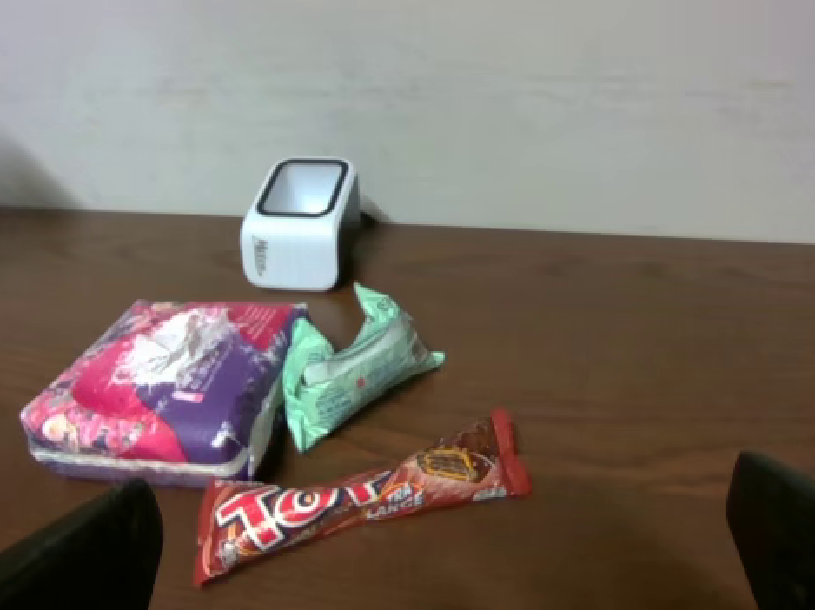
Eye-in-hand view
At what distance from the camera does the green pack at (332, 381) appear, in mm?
The camera is 327 millimetres from the green pack at (332, 381).
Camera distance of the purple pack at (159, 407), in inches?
It's 11.3 inches away.
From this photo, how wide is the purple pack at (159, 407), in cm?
12.8 centimetres wide.
